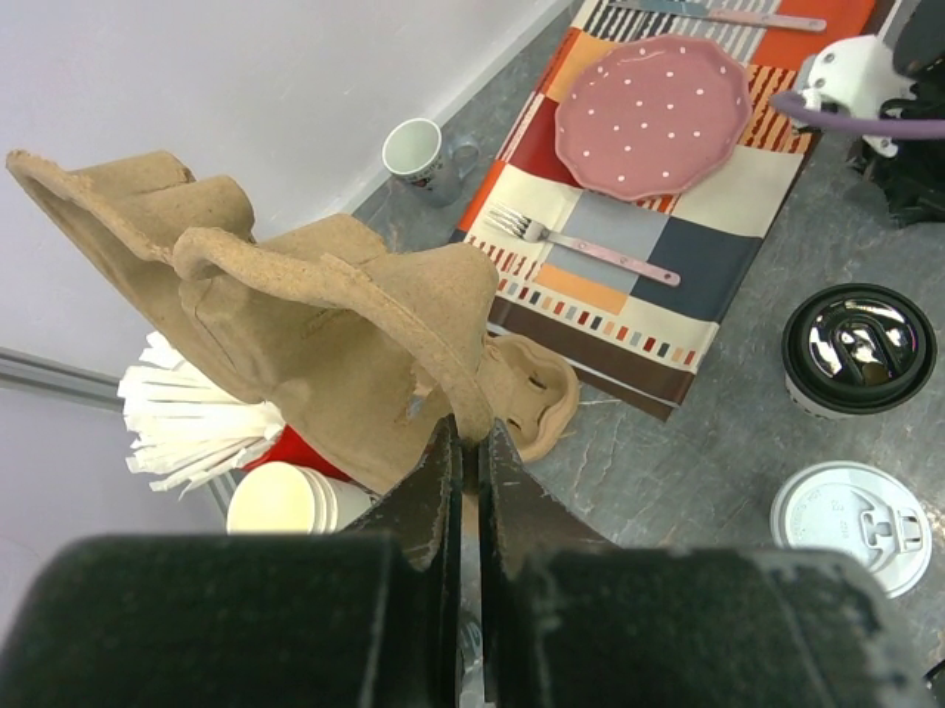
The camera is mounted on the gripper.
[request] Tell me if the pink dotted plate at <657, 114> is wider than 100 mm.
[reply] Yes.
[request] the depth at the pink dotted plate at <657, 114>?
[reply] Around 602 mm.
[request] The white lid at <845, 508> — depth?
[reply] Around 373 mm.
